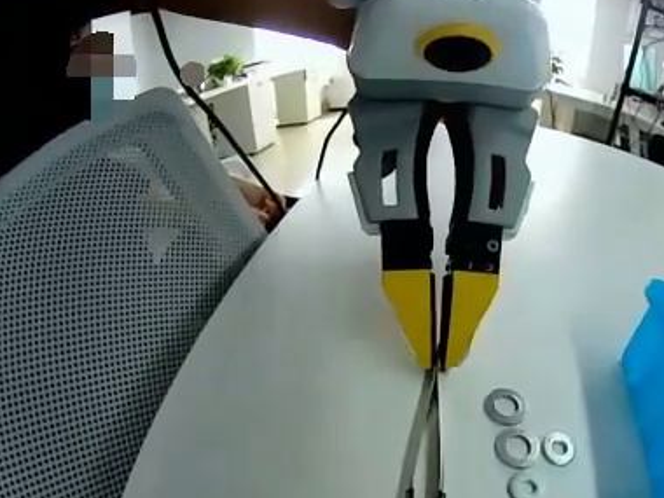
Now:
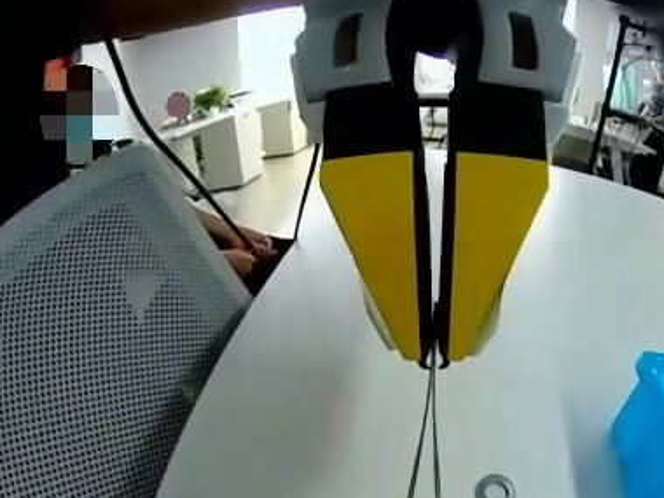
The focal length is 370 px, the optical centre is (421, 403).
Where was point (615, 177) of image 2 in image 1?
[633, 152]
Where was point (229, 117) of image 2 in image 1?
[243, 86]
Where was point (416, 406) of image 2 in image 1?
hidden
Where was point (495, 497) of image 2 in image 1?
[504, 409]
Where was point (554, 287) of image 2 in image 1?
[567, 234]
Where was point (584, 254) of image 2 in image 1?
[597, 209]
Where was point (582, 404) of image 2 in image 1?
[593, 336]
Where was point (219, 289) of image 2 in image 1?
[236, 223]
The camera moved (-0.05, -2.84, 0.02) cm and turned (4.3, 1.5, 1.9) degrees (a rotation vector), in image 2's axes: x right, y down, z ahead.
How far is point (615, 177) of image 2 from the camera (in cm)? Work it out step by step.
Same point in image 1: (633, 152)
Lens distortion: too large to triangulate
Depth by eye ≈ 170.2 cm
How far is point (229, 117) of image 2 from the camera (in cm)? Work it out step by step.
Same point in image 1: (243, 86)
Lens distortion: too large to triangulate
Depth by eye ≈ 205.2 cm
